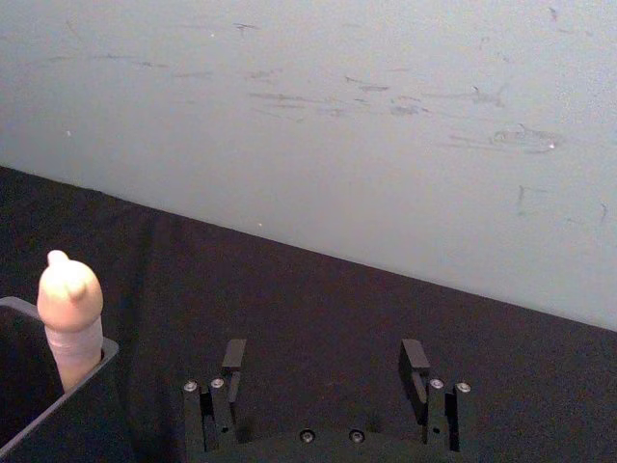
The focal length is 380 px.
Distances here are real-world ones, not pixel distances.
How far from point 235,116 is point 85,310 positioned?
0.995 ft

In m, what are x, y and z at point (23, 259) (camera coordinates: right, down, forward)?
(-0.289, 0.029, 0.384)

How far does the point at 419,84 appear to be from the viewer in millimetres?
314

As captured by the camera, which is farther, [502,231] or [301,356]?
[502,231]

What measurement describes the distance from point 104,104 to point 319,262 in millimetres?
321

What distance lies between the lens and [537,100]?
287 mm

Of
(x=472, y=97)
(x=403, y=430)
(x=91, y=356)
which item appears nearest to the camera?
(x=91, y=356)

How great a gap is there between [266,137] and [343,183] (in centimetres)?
9.3

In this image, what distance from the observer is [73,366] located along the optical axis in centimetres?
13.8

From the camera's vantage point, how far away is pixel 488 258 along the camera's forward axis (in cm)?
35.9

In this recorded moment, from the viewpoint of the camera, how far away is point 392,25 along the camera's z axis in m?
0.302

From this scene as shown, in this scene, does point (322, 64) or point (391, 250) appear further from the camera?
point (391, 250)

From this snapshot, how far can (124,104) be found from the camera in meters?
0.441

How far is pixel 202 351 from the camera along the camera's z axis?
309 mm

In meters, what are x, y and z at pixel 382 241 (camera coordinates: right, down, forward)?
(0.079, 0.010, 0.395)

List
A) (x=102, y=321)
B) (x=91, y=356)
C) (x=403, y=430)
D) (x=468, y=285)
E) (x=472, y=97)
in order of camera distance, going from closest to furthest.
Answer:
(x=91, y=356)
(x=403, y=430)
(x=472, y=97)
(x=102, y=321)
(x=468, y=285)

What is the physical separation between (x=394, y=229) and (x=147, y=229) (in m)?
0.279

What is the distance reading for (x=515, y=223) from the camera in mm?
336

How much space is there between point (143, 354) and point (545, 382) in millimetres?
318

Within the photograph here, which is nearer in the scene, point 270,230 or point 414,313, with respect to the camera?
point 414,313

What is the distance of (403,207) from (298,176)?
0.369 feet

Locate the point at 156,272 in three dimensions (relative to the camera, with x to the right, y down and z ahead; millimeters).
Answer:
(-149, 41, 378)

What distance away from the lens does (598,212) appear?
30.6 cm
